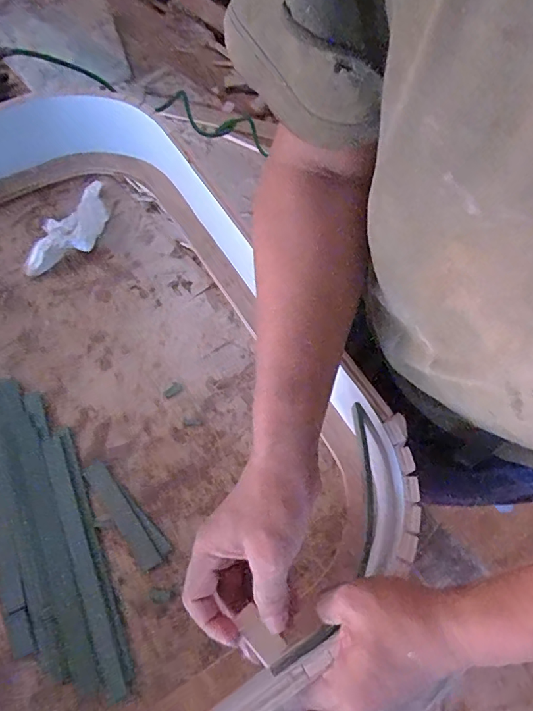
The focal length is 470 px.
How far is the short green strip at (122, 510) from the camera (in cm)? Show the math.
Opposite edges: (95, 462), (160, 564)
Real size ≈ 12.3 cm
Size in pixels = √((160 - 95)² + (564 - 462)²) = 121 px
Depth = focal length × real size / size in pixels = 470 × 12.3 / 121 = 47.8 cm
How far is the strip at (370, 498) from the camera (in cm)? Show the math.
Opposite edges: (361, 405), (275, 675)
Real size ≈ 24.2 cm
Size in pixels = √((361 - 275)² + (675 - 405)²) = 283 px
Depth = focal length × real size / size in pixels = 470 × 24.2 / 283 = 40.2 cm
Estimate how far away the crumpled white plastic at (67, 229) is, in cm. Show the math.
Opposite edges: (25, 272), (105, 204)
Real size ≈ 13.5 cm
Size in pixels = √((105 - 25)² + (272 - 204)²) = 105 px
Depth = focal length × real size / size in pixels = 470 × 13.5 / 105 = 60.4 cm
